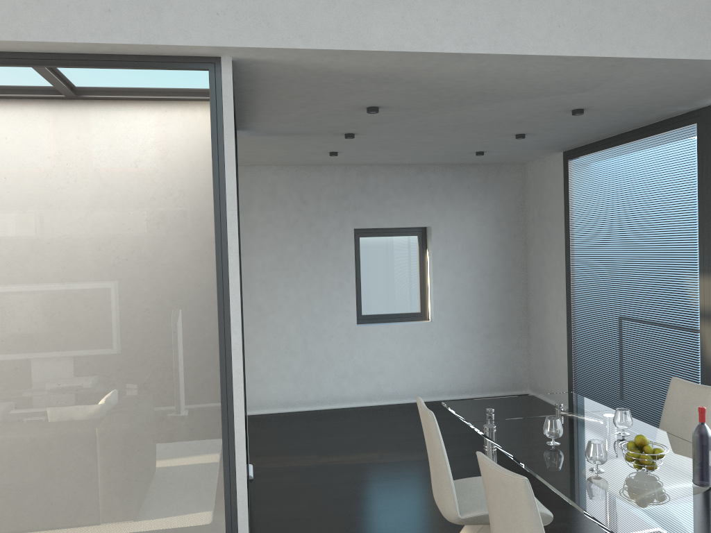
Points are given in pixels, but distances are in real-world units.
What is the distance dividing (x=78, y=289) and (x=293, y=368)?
162 inches

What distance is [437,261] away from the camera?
7.05 m

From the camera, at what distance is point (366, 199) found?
6888 mm

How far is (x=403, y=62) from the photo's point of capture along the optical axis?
312 centimetres

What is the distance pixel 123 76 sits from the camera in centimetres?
286

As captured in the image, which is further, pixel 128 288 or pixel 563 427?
pixel 563 427

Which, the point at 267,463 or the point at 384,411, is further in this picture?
the point at 384,411

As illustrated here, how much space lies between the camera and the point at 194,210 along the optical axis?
2.93 metres

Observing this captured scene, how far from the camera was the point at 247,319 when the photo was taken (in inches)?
263

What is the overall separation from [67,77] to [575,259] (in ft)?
16.2

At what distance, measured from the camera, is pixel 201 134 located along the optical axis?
9.62 ft

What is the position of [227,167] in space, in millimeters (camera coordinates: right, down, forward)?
(-614, -474, 2953)

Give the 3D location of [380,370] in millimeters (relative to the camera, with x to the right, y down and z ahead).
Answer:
(279, 1173, 6958)

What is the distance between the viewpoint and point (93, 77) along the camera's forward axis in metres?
2.84

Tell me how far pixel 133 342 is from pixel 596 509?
2119mm

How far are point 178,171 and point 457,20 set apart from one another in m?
1.53

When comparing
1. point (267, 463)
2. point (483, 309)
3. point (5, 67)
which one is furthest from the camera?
point (483, 309)

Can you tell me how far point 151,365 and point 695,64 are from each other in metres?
3.22

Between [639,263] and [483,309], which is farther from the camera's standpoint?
[483,309]

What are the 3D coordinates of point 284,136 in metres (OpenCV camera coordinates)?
(-0.58, -1.06, 5.01)

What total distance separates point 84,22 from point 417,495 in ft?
11.7

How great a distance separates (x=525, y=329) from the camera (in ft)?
23.8

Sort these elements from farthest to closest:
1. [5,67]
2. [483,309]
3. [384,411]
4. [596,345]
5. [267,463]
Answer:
[483,309] > [384,411] > [596,345] > [267,463] > [5,67]
